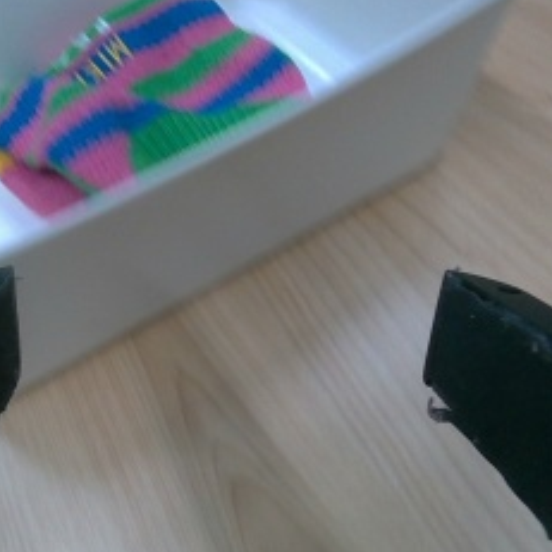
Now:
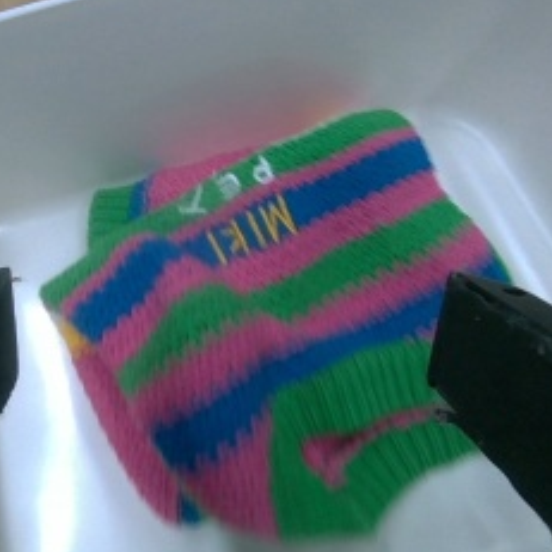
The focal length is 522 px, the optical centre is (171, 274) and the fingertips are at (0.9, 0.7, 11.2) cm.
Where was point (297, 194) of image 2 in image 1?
[129, 34]
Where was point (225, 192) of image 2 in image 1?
[81, 45]
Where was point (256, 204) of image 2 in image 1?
[103, 46]
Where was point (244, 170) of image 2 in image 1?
[90, 29]
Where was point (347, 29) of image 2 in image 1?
out of view
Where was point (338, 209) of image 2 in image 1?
[160, 39]
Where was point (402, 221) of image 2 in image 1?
[210, 43]
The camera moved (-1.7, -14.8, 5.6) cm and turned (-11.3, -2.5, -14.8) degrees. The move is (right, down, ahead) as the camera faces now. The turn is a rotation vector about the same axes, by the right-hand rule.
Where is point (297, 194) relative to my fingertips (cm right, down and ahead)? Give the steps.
Same point in image 1: (129, 34)
Lens distortion: small
Without the rotation = (129, 34) rotated by (11.3, 2.5, 14.8) degrees = (233, -104)
Disparity in y = -104 - 194 = -298 px
Pixels from centre = -104 - 274 = -378 px
Depth = (focal length × move down - pixels from centre × move ahead) / disparity = (522 × (-14.8) - (-378) × 5.6) / (-298) = (-7725.6 - (-2116.8)) / (-298) = -5608.8 / (-298) = 18.8 cm
Right of the camera = (x - centre x) × depth / focal length = (297 - 171) × 18.8 / 522 = 4.5 cm
Down from the camera = (y - centre y) × depth / focal length = (194 - 274) × 18.8 / 522 = -2.9 cm
From the fingertips = (right, down, depth) - fingertips = (4.5, -2.9, 18.8) - (0.9, 0.7, 11.2) = (3.6, -3.6, 7.6) cm
Would the fingertips close on that exact spot? no
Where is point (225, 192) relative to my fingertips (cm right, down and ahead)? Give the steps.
Same point in image 1: (81, 45)
Lens distortion: small
Without the rotation = (81, 45) rotated by (11.3, 2.5, 14.8) degrees = (177, -104)
Disparity in y = -104 - 192 = -296 px
Pixels from centre = -104 - 274 = -378 px
Depth = (focal length × move down - pixels from centre × move ahead) / disparity = (522 × (-14.8) - (-378) × 5.6) / (-296) = (-7725.6 - (-2116.8)) / (-296) = -5608.8 / (-296) = 18.9 cm
Right of the camera = (x - centre x) × depth / focal length = (225 - 171) × 18.9 / 522 = 2.0 cm
Down from the camera = (y - centre y) × depth / focal length = (192 - 274) × 18.9 / 522 = -3.0 cm
From the fingertips = (right, down, depth) - fingertips = (2.0, -3.0, 18.9) - (0.9, 0.7, 11.2) = (1.1, -3.7, 7.7) cm
Would the fingertips close on that exact spot? no
